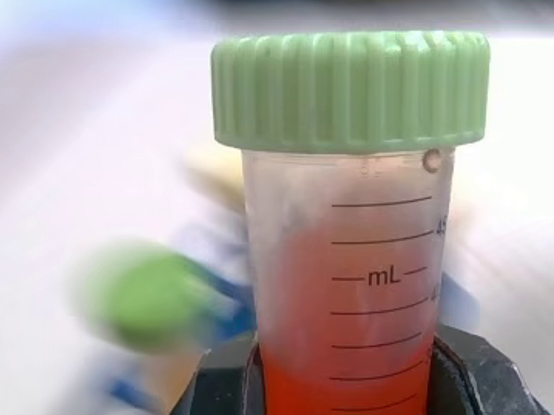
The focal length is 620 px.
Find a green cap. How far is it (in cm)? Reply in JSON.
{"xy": [349, 91], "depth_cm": 6.3}
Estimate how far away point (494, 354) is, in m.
0.08
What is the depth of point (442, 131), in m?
0.07
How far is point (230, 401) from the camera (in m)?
0.07
